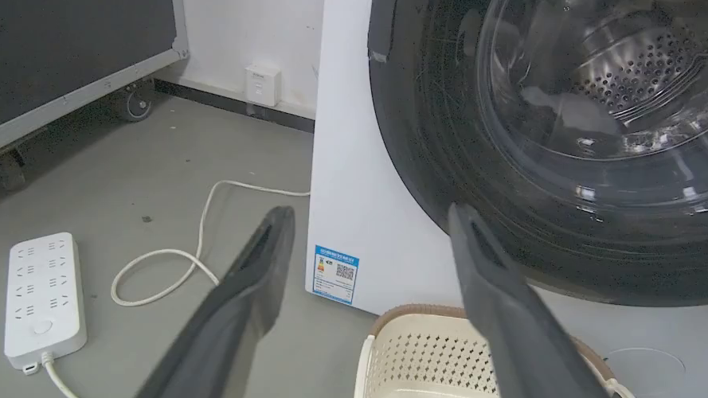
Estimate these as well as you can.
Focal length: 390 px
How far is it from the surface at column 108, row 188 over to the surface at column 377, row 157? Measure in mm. ~698 millimeters
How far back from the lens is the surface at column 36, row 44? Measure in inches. ~28.2 inches
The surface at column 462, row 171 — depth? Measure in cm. ~39.8 centimeters
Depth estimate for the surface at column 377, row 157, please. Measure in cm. ~45.5 centimeters
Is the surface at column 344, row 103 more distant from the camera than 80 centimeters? no
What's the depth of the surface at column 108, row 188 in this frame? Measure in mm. ~868 millimeters
